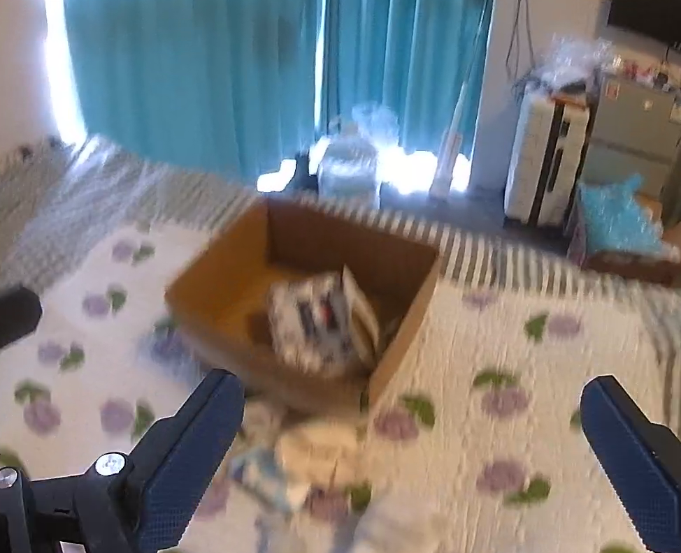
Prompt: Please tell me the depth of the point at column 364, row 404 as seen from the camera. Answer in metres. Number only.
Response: 0.33

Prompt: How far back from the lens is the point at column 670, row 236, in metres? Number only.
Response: 1.26

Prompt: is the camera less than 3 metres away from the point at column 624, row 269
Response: yes

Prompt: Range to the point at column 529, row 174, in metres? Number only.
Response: 1.61

